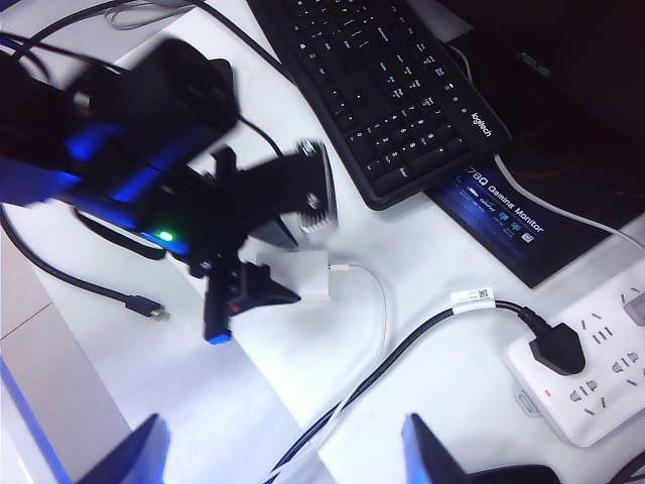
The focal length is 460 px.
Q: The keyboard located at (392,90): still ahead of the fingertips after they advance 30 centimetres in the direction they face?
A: yes
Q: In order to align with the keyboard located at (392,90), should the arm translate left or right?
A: right
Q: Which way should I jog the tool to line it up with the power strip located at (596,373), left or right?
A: right
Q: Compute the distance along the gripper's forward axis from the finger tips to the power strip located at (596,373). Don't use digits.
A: twenty centimetres
